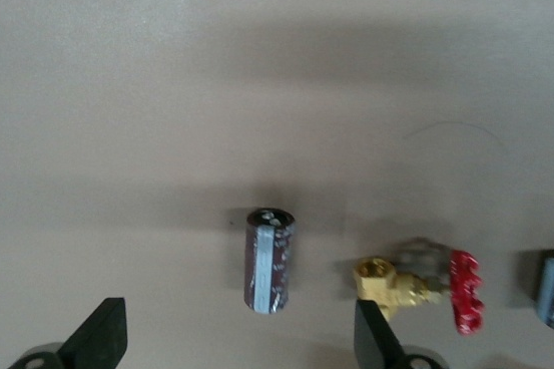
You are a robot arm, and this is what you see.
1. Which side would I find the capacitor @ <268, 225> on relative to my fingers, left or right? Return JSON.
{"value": "right"}
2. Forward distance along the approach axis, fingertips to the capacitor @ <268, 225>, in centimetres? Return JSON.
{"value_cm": 7.4}
